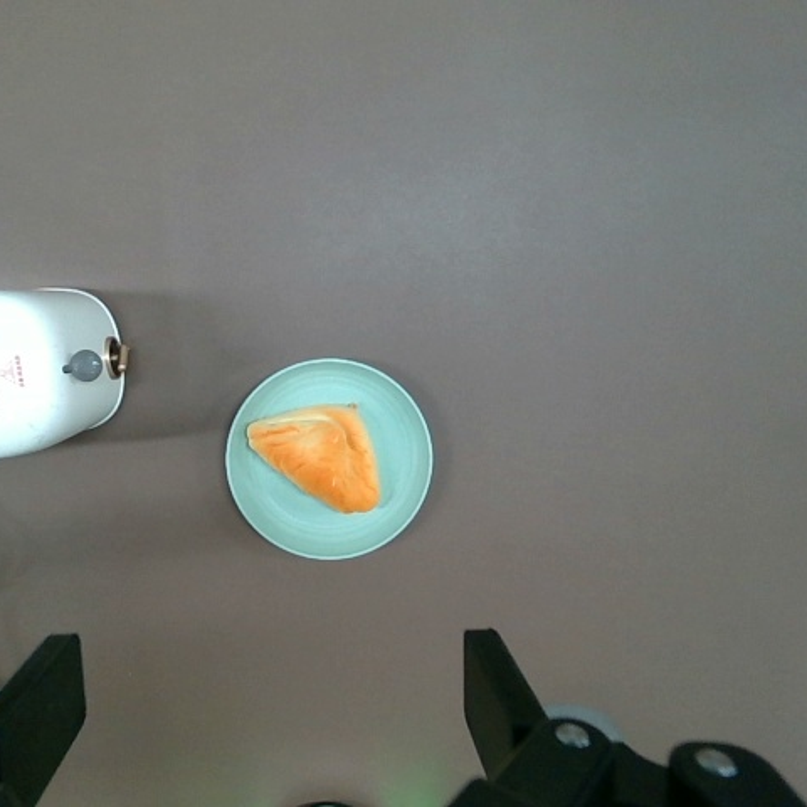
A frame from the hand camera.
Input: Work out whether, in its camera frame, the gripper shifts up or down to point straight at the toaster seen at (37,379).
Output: Shift up.
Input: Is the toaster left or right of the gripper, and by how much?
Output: For the toaster: 7.9 in to the left.
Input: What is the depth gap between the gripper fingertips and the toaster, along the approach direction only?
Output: The toaster: 12.9 in.
